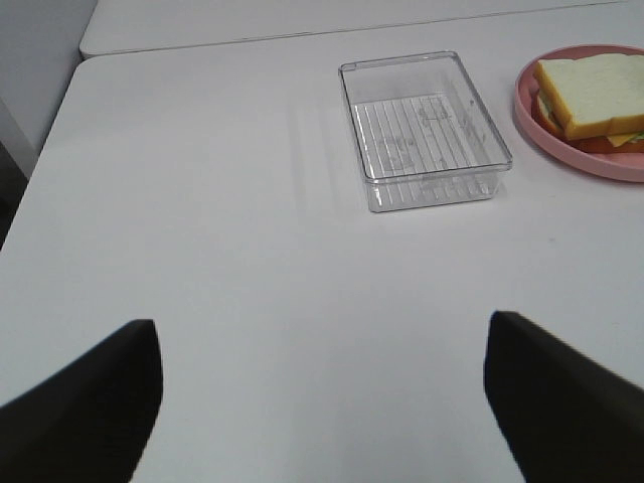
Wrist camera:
How far forward is the plate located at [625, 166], measured from the fingertips along where the gripper points?
a. 12.4 cm b. 20.6 cm c. 57.1 cm d. 34.3 cm
Answer:
d
My fingers vs the plate: how far apart, left to right?
a. right: 28.6 cm b. left: 28.6 cm
Answer:
a
